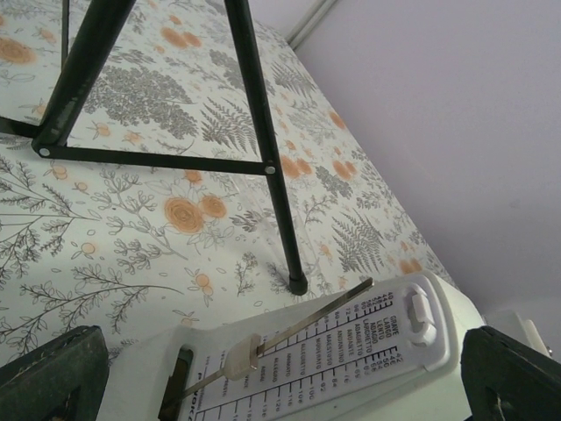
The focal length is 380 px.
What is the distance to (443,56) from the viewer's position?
2.348ft

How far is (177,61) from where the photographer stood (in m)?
0.494

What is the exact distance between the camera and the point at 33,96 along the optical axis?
1.020ft

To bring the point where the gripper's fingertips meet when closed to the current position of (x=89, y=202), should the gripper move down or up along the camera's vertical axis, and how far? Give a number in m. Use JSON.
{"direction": "up", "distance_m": 0.041}

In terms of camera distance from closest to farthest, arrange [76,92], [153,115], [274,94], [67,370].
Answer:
[67,370], [76,92], [153,115], [274,94]

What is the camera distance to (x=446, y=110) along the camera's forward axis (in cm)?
72.1

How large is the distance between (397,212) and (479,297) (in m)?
0.230

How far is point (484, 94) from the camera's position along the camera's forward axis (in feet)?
2.240

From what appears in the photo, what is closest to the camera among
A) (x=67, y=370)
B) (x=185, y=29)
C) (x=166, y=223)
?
(x=67, y=370)

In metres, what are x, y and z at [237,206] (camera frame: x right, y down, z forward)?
(-0.046, -0.004, 0.406)

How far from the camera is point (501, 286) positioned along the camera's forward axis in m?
0.696

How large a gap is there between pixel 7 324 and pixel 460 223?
718 millimetres

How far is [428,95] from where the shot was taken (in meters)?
0.738

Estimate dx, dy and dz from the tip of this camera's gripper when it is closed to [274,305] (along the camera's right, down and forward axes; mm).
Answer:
(-7, 55, 262)

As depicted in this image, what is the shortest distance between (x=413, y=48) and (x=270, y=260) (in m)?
0.581

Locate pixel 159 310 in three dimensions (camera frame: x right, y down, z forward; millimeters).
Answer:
(-89, 74, 277)

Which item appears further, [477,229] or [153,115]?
[477,229]

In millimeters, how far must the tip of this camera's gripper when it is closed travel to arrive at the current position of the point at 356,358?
39

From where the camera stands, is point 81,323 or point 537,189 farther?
point 537,189

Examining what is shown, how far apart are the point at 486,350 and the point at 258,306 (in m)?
0.273

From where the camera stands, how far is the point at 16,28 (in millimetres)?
340

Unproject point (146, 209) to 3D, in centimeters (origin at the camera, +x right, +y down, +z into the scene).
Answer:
(-11.4, -0.1, 32.3)

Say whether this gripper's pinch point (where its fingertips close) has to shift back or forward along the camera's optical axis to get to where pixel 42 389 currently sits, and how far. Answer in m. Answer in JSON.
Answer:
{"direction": "back", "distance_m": 0.024}

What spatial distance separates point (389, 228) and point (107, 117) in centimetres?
46.2

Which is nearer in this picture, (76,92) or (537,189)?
(76,92)

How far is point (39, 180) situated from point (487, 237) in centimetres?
70.8

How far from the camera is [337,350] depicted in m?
0.130
